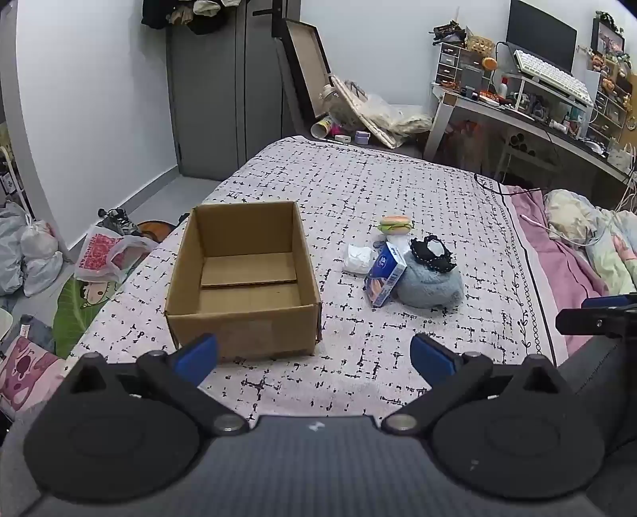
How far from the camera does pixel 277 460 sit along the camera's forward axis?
0.156 feet

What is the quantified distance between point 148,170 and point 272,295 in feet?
4.80

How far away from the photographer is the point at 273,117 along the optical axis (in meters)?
1.34

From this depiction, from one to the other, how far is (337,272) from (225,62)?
1.36 m

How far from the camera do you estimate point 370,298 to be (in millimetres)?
392

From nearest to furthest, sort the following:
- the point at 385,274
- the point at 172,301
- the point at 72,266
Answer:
the point at 172,301
the point at 385,274
the point at 72,266

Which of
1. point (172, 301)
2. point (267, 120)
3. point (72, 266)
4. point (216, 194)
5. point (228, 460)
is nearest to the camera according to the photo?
point (228, 460)

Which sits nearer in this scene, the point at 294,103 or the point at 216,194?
the point at 216,194

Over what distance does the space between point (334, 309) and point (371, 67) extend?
1155mm

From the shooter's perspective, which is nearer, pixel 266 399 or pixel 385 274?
pixel 266 399

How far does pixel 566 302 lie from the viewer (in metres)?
0.41

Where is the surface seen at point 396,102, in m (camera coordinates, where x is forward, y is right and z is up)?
(1.131, 0.355, 0.719)

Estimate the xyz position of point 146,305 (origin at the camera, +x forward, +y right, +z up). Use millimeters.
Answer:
(366, -237, -56)

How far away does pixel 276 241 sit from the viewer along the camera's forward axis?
0.46 meters

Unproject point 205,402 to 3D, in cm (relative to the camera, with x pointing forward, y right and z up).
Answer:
(6.5, -2.8, -3.4)

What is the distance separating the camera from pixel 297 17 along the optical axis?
0.98 meters

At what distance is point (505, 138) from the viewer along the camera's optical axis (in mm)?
949

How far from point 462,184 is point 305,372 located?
2.100ft

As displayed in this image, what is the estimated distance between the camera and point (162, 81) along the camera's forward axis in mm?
1254

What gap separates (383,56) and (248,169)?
34.24 inches

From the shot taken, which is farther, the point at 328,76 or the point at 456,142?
the point at 328,76

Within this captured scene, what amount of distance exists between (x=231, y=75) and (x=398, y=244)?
1.34 metres

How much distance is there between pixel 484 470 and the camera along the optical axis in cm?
3.9
